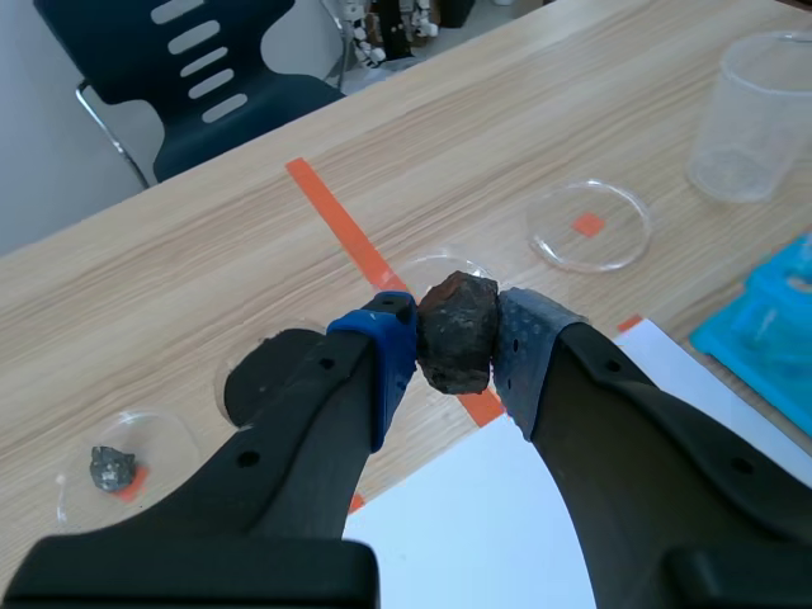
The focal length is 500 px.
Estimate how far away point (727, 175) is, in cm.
37.2
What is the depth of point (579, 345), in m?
0.104
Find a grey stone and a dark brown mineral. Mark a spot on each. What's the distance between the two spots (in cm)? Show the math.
Grey stone: pixel (116, 467), depth ≈ 30.5 cm
Dark brown mineral: pixel (459, 333), depth ≈ 13.5 cm
Gap across the image ≈ 21.4 cm
Depth gap = 30.5 - 13.5 = 17.0 cm
Distance = sqrt(gap across the image^2 + depth gap^2) = sqrt(21.4^2 + 17.0^2) = 27.3 cm
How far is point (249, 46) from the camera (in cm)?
105.7
